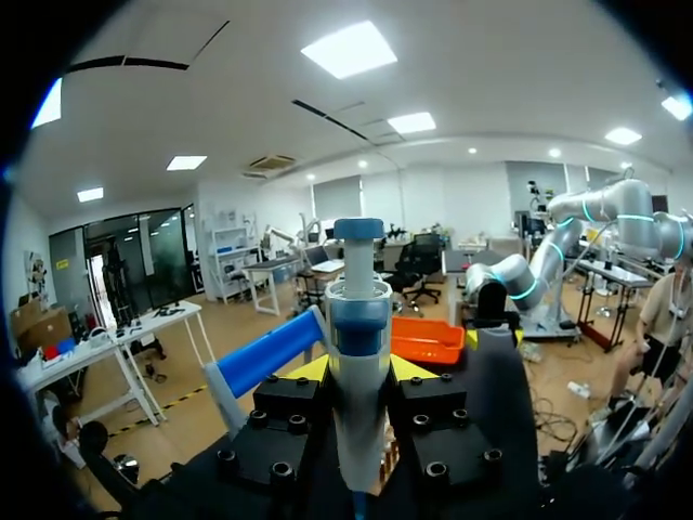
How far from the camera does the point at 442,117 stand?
2.49m

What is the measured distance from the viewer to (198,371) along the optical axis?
1788 millimetres

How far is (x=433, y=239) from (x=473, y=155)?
7.699 feet

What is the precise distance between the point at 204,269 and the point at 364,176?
14.533 ft

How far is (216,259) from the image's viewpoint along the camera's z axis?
3891mm

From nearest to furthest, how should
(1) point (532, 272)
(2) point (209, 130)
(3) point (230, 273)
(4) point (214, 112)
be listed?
(1) point (532, 272), (4) point (214, 112), (2) point (209, 130), (3) point (230, 273)

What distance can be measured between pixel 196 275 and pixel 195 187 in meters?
2.26

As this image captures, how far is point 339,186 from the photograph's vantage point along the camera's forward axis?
593.5cm

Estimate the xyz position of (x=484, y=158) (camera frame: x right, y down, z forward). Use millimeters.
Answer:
(2812, -2501, 4111)

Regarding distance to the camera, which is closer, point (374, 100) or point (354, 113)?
point (374, 100)

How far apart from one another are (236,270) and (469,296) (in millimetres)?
4679

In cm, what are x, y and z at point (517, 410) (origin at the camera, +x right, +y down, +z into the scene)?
(39.5, 34.5, 39.0)

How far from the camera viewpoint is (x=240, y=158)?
324.3 centimetres

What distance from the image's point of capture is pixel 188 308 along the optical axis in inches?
58.32

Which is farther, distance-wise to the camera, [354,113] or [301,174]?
[301,174]

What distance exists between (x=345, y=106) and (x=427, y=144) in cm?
188.6

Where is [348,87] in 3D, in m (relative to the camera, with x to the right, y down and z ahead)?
(-0.099, -1.841, 1.758)

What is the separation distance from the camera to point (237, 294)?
4.37 meters

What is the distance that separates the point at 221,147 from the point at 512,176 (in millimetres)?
5724

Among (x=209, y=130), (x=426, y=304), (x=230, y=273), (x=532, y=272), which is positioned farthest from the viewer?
(x=230, y=273)

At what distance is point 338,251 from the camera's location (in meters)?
5.73

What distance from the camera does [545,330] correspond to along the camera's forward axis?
1694 mm
